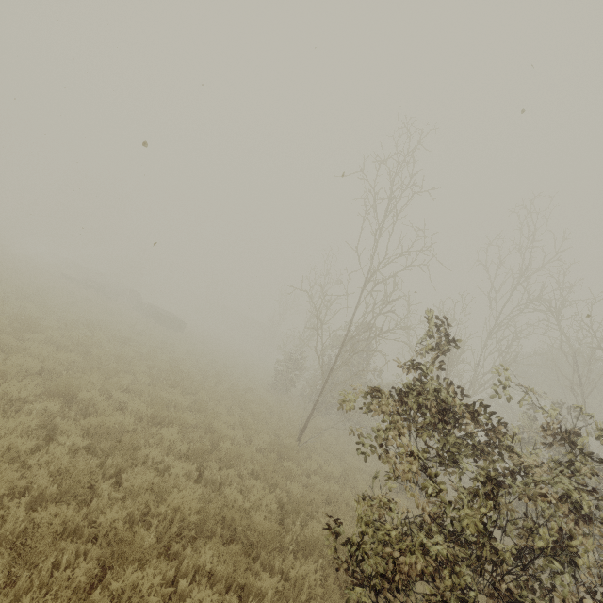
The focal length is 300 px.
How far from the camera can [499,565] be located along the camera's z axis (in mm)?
4152

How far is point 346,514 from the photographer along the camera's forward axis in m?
8.02

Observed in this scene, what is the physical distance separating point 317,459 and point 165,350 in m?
10.6

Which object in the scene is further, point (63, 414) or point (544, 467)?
point (63, 414)

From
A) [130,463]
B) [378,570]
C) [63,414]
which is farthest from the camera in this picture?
[63,414]

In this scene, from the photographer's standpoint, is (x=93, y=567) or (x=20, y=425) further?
(x=20, y=425)

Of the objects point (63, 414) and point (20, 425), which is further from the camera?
point (63, 414)

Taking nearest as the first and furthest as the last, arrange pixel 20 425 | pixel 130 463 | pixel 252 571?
pixel 252 571 < pixel 20 425 < pixel 130 463

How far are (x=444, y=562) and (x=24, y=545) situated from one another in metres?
5.27

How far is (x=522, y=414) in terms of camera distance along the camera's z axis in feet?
36.4

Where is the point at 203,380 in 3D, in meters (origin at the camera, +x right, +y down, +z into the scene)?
(-5.16, 4.13, 15.81)

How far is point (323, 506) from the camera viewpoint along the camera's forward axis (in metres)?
7.97

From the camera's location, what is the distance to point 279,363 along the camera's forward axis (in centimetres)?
2173

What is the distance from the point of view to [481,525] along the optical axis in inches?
129

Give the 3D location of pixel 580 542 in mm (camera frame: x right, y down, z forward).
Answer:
(3183, 2743, 3436)

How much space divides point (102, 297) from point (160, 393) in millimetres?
21110

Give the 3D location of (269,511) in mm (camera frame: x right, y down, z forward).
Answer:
(-695, 4617, 6641)

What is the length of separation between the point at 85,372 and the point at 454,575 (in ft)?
34.5

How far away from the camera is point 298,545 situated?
6.21 metres

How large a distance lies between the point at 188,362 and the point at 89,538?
1279cm
